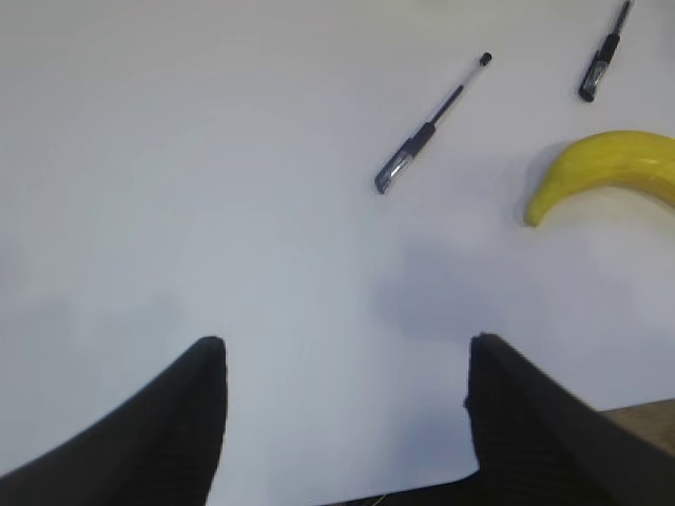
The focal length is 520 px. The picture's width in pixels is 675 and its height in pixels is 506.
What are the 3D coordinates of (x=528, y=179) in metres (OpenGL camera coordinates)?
(0.143, 0.042, -0.392)

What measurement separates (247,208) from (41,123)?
0.557 ft

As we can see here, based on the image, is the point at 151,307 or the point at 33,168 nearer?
the point at 151,307

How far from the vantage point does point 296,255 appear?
0.368m

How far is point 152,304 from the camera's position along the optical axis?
35.4 cm

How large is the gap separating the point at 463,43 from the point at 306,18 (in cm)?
13.1

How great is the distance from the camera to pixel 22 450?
0.323m

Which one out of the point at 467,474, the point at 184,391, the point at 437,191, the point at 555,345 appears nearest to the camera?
the point at 184,391

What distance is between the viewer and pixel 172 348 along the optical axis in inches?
13.58

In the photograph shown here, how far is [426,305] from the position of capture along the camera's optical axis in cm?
35.9

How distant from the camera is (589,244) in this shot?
0.377 metres

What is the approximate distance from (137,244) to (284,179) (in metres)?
0.113

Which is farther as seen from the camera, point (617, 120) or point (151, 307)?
point (617, 120)

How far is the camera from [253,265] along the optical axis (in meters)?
0.364

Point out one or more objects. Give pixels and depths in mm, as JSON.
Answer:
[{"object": "pen", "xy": [434, 122], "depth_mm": 399}, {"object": "banana", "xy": [605, 173], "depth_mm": 364}]

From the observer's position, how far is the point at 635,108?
16.30 inches

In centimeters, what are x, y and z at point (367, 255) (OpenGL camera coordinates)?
(2.1, -1.4, -36.9)

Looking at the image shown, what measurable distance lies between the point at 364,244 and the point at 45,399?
0.754ft
